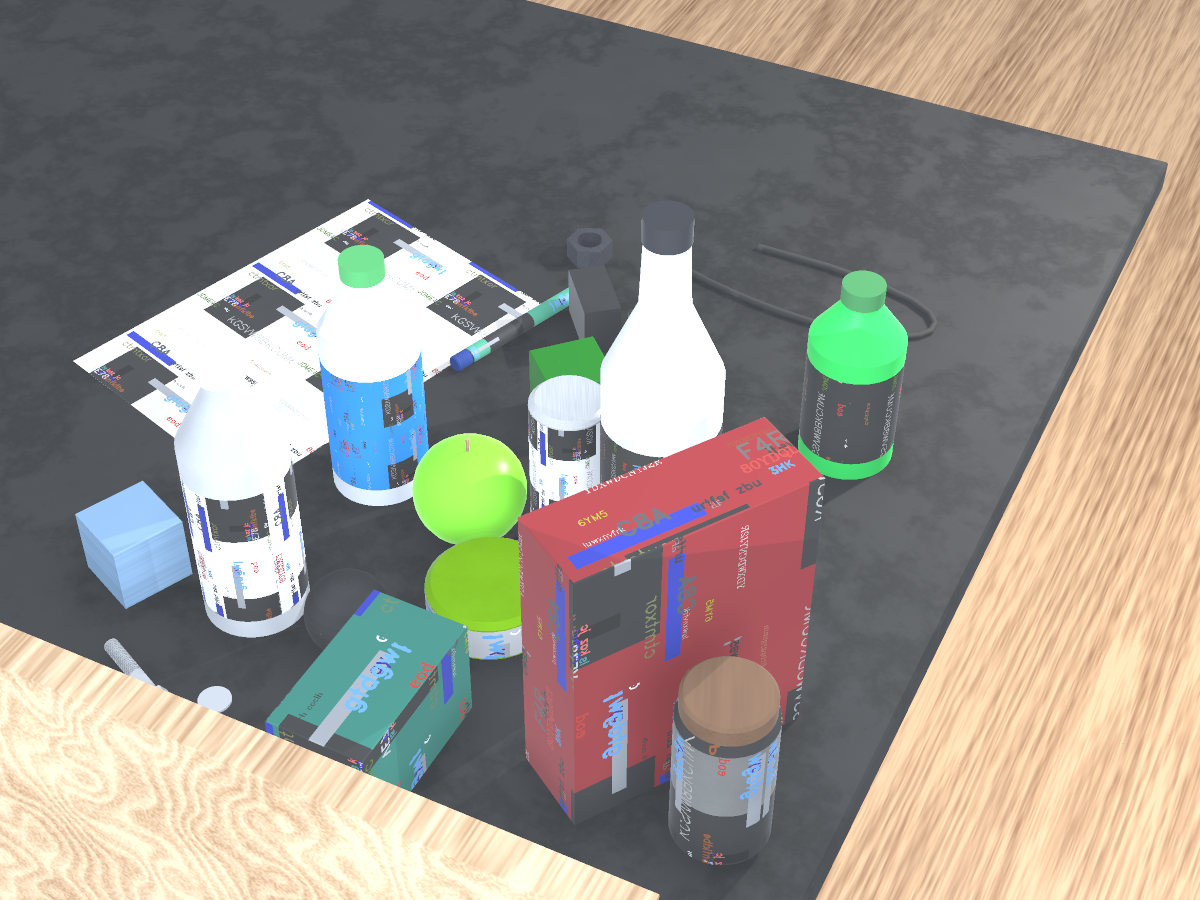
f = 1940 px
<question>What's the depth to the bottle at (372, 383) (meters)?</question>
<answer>1.28</answer>
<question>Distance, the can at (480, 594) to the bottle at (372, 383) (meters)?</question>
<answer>0.16</answer>
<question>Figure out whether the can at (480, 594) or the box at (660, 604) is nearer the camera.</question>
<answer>box</answer>
